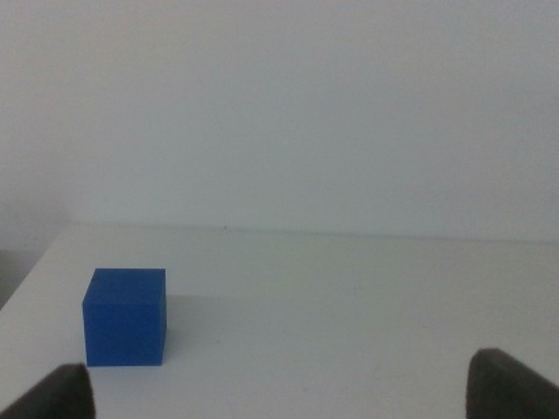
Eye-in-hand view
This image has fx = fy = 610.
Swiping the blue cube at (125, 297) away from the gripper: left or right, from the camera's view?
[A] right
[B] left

B

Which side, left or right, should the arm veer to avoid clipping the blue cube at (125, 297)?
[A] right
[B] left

A

